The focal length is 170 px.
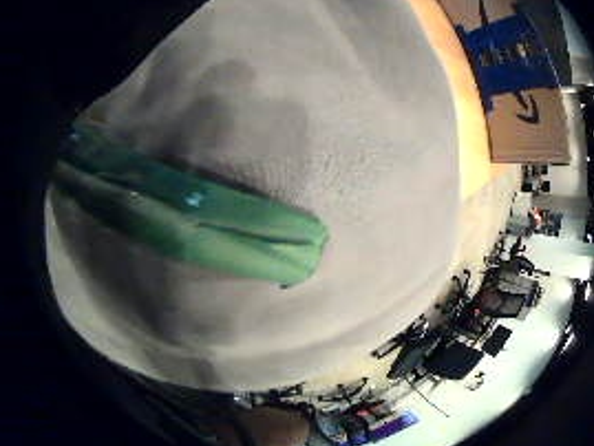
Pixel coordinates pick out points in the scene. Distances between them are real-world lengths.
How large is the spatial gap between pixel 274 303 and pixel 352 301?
0.04 m

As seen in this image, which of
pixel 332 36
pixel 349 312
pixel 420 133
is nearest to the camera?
pixel 332 36

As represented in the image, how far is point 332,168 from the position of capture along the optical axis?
66 millimetres

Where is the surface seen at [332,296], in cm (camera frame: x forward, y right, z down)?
(8.5, 1.7, 3.9)

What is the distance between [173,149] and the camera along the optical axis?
49 millimetres

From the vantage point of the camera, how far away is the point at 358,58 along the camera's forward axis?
0.165ft

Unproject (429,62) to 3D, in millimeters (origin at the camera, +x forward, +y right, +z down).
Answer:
(51, 78, -89)

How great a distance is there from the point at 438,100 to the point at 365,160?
2.88 inches

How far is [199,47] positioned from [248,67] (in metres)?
0.02

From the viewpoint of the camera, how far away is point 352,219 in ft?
0.25

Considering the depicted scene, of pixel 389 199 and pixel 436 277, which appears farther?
pixel 436 277

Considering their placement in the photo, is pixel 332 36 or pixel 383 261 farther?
pixel 383 261

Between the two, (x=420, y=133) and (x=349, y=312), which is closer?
(x=420, y=133)

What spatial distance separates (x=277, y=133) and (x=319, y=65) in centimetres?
3.6

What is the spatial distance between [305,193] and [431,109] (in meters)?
0.09

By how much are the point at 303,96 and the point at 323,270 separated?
0.08 metres

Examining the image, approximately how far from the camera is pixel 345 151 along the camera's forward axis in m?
0.07

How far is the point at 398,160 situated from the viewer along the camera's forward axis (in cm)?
7.3

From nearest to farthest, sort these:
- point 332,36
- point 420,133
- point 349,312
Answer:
point 332,36 < point 420,133 < point 349,312

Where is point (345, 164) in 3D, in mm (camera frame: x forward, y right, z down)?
(67, 21, -24)

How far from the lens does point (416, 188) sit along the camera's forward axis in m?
0.08

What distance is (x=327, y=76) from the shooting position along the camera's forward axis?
5.2 cm

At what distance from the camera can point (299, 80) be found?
5.2 centimetres
